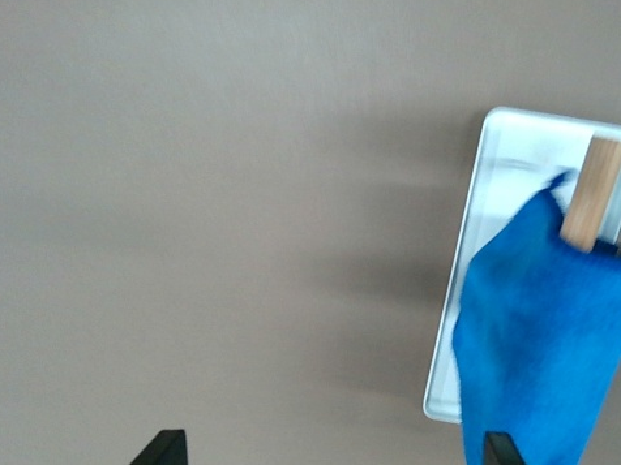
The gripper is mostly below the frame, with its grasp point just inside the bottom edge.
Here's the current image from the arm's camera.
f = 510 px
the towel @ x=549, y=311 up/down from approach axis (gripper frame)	up by 0.037 m
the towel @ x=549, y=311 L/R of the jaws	right
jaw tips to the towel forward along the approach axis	0.078 m
